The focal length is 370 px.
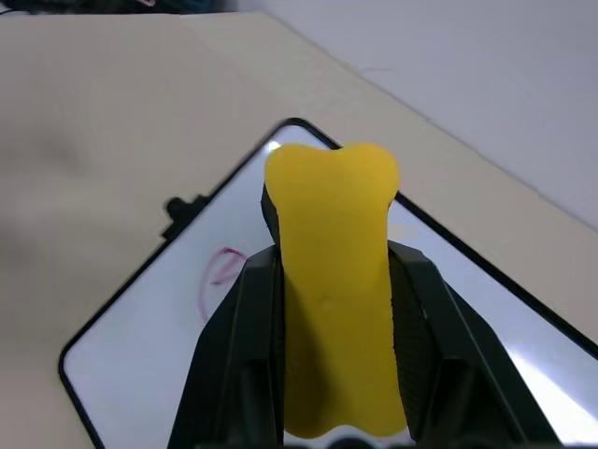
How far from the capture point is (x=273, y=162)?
0.310 feet

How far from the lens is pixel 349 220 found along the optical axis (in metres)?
0.09

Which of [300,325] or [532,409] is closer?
[532,409]

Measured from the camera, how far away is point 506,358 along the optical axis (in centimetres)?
6.2

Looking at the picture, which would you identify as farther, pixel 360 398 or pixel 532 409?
pixel 360 398

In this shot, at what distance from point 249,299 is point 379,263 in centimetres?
3.4

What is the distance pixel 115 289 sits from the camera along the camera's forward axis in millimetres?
222

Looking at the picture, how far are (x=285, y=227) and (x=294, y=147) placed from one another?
22 mm

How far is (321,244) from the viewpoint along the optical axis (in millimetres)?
87

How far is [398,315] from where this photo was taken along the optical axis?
84mm

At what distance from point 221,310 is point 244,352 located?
1.4 cm

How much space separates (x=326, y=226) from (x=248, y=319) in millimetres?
31

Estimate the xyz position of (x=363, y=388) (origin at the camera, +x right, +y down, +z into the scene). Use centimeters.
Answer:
(1.6, 3.8, 8.5)

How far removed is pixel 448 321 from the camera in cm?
6.6

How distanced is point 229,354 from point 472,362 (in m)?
0.04

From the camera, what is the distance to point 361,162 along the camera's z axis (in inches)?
3.74

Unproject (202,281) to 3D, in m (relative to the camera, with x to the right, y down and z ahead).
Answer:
(-0.046, 0.028, 0.184)

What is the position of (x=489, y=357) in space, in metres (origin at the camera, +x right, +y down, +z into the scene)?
(0.033, 0.023, 0.062)

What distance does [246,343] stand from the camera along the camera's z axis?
2.47 inches

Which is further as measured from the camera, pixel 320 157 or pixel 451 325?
pixel 320 157

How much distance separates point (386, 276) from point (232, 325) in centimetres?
4.0
